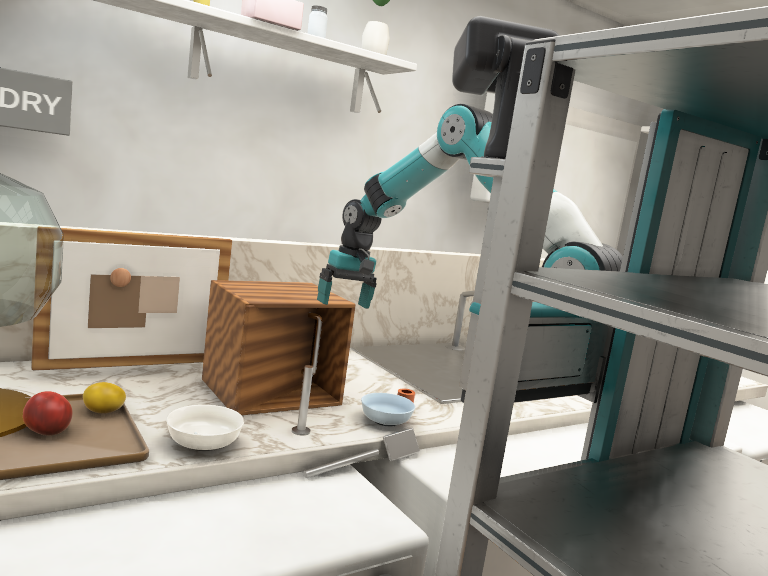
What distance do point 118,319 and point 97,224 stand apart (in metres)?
0.91

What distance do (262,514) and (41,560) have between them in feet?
1.21

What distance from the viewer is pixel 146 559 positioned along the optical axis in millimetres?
1002

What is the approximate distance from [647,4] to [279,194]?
7.284 ft

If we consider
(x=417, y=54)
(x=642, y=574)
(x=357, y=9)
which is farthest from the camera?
(x=417, y=54)

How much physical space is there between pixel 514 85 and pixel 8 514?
105.8 centimetres

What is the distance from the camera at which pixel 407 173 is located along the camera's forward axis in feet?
3.98

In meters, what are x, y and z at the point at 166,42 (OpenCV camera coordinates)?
(-0.827, -0.933, 2.347)

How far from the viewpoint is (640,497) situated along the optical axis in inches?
29.39

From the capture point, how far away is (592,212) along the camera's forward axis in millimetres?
3768

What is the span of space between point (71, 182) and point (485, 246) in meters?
2.03

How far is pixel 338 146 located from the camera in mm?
2836

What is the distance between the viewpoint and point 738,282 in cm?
86.4

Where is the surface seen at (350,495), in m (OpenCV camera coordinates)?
(-0.070, 0.434, 1.292)

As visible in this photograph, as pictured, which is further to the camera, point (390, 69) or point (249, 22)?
point (390, 69)

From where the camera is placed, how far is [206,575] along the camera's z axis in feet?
3.23

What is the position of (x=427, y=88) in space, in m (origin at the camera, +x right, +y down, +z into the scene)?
(0.213, -0.978, 3.028)

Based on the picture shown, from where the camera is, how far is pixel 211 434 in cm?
124.2

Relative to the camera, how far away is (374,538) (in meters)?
1.15

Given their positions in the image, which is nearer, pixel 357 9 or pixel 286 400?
pixel 286 400

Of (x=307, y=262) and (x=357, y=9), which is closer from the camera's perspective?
(x=307, y=262)

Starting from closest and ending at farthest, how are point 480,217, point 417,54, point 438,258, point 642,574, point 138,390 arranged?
1. point 642,574
2. point 138,390
3. point 438,258
4. point 417,54
5. point 480,217

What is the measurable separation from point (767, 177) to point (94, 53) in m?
2.19
